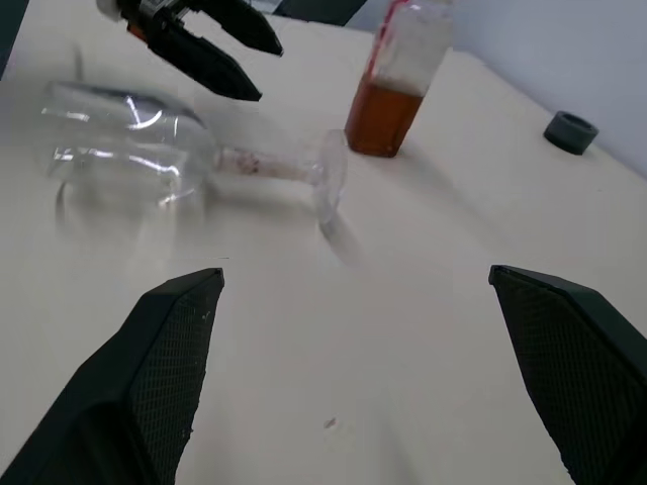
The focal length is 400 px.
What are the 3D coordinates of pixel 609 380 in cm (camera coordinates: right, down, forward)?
(4.6, 2.2, 6.2)

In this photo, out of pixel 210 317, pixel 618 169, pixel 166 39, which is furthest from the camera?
pixel 618 169

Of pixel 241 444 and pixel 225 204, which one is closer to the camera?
pixel 241 444

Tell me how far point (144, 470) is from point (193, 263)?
0.18m

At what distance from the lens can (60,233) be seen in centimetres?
22.9

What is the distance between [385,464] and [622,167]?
0.64 metres

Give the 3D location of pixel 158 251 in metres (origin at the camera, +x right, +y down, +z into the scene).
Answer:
(-0.096, 0.005, 0.239)

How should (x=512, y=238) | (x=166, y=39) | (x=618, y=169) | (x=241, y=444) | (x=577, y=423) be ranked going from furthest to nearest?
(x=618, y=169) > (x=512, y=238) > (x=166, y=39) > (x=241, y=444) > (x=577, y=423)

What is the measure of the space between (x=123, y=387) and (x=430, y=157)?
0.42 metres

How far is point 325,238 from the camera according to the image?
28.3cm

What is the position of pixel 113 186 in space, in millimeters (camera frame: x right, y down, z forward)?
(-136, -37, 265)

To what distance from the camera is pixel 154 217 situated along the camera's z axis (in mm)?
255

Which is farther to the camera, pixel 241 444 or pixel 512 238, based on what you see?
pixel 512 238

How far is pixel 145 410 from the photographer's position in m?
0.06

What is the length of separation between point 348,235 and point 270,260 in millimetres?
67

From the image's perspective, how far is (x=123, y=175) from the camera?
0.27m

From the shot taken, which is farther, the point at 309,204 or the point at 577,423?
the point at 309,204

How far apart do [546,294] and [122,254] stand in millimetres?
220

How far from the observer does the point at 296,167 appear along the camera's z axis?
302mm

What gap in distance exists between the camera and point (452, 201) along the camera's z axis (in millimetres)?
375

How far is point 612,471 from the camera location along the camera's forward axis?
0.205ft

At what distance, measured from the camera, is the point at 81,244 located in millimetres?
228

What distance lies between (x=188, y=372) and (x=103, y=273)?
16.8 centimetres
